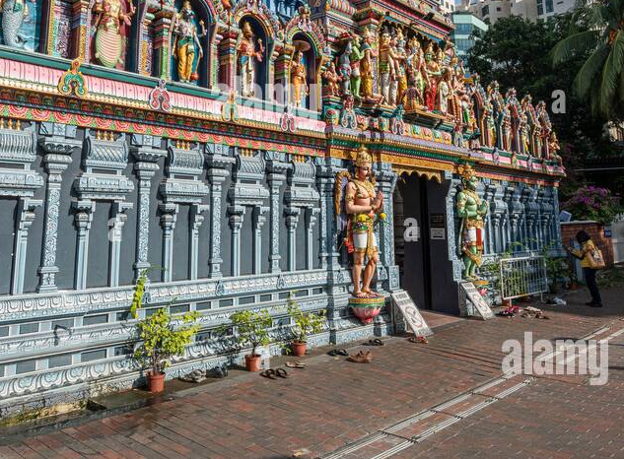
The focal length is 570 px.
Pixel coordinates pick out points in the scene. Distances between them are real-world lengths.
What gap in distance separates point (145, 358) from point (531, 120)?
16.8 metres

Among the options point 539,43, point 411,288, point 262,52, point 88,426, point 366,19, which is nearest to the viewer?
point 88,426

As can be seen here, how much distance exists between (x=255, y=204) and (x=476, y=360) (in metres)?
4.77

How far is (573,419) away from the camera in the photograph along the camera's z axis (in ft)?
25.0

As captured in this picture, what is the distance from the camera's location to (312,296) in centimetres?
1135

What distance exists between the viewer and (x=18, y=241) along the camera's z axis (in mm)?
7035

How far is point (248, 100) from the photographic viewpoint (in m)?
10.0

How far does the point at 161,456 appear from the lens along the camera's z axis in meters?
5.95

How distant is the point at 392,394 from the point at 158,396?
3.26 m

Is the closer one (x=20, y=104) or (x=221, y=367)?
(x=20, y=104)

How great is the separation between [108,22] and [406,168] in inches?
316

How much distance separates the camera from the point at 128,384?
801 centimetres

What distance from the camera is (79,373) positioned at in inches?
296

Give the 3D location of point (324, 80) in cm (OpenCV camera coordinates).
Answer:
(26, -324, 1195)

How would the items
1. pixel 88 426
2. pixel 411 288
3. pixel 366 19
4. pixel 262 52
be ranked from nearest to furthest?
pixel 88 426 → pixel 262 52 → pixel 366 19 → pixel 411 288

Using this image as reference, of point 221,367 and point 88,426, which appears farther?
point 221,367

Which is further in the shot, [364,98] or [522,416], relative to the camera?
[364,98]

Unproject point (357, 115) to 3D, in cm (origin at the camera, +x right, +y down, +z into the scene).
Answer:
(98, -256, 1248)

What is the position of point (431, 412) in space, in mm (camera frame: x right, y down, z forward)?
(1472, 2259, 7750)

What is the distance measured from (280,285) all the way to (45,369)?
4.53 meters

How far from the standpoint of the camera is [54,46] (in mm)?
7459

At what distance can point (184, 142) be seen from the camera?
9059mm

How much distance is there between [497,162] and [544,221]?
14.3 ft
